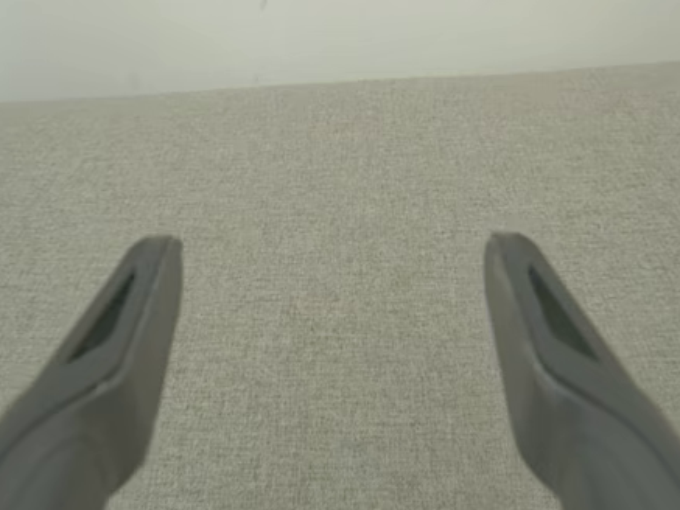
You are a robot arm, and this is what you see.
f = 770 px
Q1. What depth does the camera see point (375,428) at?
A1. 24.7 centimeters

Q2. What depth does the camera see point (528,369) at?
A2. 8.9 centimeters

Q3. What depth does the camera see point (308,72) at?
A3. 59.8 centimeters

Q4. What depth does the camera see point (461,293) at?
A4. 28.8 centimeters

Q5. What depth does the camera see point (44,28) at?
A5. 58.5 centimeters

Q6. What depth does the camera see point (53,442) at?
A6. 7.6 centimeters

